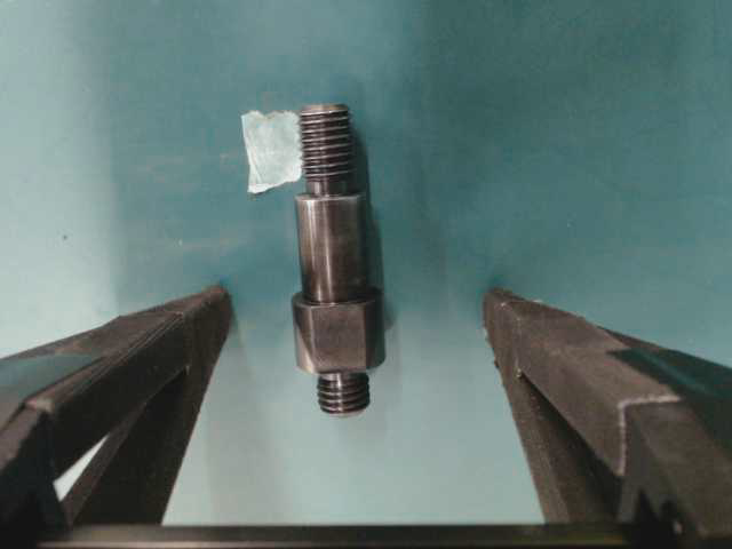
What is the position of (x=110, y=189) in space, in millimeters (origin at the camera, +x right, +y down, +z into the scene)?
(-53, -20, 158)

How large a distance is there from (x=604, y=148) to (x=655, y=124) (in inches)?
0.46

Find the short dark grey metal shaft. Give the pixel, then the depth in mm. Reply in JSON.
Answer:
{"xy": [332, 257], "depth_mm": 152}

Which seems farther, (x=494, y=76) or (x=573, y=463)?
(x=494, y=76)

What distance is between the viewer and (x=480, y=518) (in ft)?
0.611

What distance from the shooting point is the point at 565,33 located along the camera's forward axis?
152mm

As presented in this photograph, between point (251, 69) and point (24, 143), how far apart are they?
50 millimetres

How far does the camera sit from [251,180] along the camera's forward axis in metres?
0.159

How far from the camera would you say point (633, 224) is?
165 mm

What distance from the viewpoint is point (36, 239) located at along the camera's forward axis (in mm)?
161

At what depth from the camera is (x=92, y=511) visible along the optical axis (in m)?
0.112

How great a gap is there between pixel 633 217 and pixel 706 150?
0.021 metres

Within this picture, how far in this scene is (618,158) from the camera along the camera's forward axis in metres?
0.160

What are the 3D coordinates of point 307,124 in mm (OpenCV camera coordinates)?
(-11, -32, 149)

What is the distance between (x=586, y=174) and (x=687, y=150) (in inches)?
0.88

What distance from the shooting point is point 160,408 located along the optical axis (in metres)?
0.135

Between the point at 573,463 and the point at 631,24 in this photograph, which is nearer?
the point at 573,463

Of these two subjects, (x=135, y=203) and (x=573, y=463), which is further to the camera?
(x=135, y=203)
